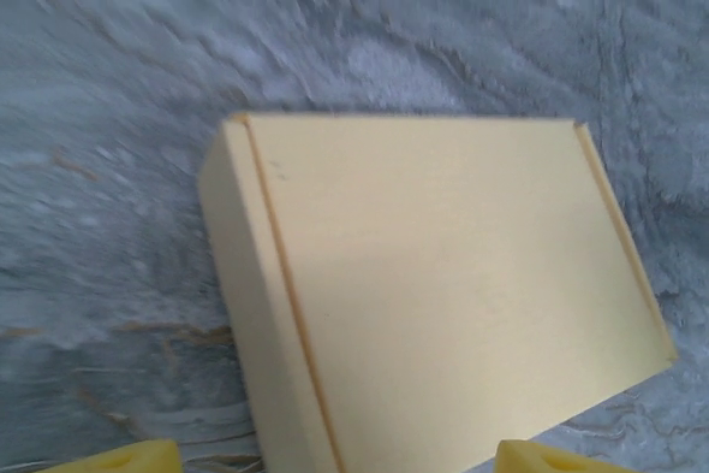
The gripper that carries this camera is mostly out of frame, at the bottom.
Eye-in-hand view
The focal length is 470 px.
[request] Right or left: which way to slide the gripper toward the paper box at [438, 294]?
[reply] right
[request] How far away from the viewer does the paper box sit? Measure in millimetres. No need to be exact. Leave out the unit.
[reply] 132
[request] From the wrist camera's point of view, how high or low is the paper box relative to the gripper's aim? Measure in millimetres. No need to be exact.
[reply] up by 14
